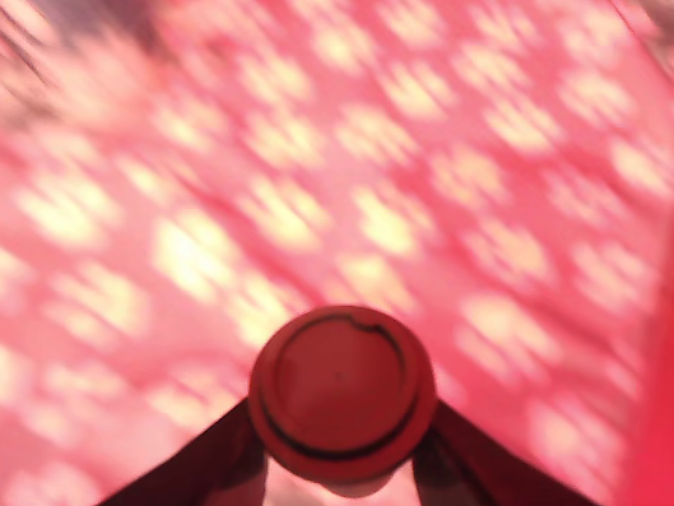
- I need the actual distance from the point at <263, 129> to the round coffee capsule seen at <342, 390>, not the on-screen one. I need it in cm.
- ~20.7 centimeters.
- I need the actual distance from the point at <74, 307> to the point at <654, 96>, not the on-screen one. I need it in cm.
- ~29.4 centimeters.
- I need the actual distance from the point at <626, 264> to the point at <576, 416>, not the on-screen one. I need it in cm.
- ~7.3 centimeters.
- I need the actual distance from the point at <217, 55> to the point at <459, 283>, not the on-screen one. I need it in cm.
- ~18.0 centimeters.
